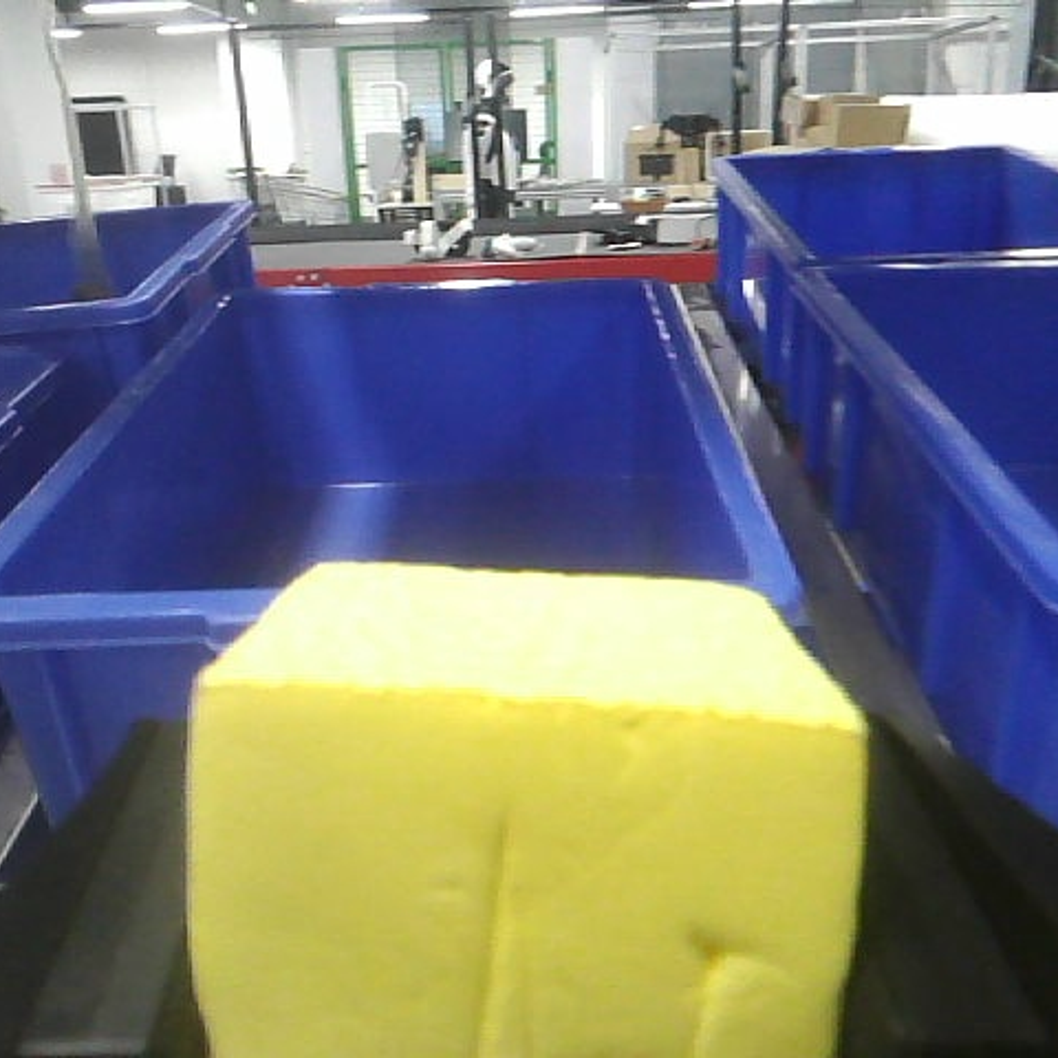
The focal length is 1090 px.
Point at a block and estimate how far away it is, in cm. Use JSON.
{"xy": [519, 752], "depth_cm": 7.5}
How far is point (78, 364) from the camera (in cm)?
73.1
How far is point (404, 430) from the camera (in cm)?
87.6
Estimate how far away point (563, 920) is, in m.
0.079
